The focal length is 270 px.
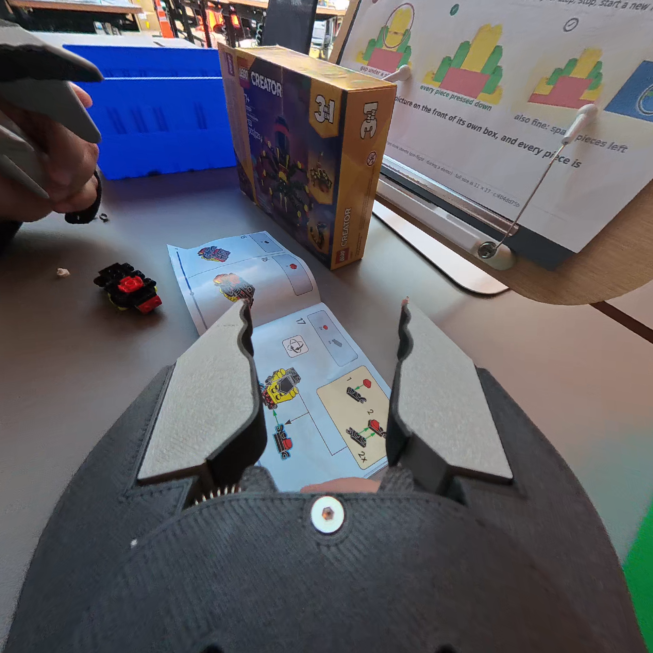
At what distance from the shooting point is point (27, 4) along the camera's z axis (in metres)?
1.70

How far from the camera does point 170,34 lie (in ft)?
15.16

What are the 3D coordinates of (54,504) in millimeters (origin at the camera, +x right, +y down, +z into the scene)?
(-140, 92, 141)

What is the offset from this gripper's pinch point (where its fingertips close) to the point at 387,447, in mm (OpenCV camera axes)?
(18, 50, -73)

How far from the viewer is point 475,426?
71 millimetres

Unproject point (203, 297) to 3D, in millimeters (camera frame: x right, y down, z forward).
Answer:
(-95, -22, 211)

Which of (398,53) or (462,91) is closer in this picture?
(462,91)

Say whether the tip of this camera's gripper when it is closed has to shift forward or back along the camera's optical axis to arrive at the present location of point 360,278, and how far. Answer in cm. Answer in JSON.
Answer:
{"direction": "forward", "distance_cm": 11.9}

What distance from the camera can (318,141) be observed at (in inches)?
8.10

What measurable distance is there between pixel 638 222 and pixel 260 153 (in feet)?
0.98

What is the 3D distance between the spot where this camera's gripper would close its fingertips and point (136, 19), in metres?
3.33

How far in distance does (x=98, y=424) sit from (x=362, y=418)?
0.16 metres

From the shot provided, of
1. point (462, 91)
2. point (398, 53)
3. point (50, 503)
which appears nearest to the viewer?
point (50, 503)

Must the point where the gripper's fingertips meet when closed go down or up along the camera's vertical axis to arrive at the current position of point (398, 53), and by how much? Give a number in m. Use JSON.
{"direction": "up", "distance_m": 0.225}

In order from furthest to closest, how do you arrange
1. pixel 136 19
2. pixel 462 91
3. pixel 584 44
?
pixel 136 19, pixel 462 91, pixel 584 44

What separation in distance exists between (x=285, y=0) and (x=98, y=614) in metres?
1.85

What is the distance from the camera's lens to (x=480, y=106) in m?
0.20

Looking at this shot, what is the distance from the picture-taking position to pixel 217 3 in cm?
314.4

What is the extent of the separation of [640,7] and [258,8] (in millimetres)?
4310

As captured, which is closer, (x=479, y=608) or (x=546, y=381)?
(x=479, y=608)

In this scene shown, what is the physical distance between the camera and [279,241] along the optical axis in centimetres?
30.1

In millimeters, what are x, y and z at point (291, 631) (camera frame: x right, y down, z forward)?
(-5, 42, 38)

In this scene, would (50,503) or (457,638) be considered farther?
(50,503)

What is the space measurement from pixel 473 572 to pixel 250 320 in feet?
0.37

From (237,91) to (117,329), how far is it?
0.25 m

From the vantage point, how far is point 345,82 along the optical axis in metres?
0.18

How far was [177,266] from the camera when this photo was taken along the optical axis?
0.24m
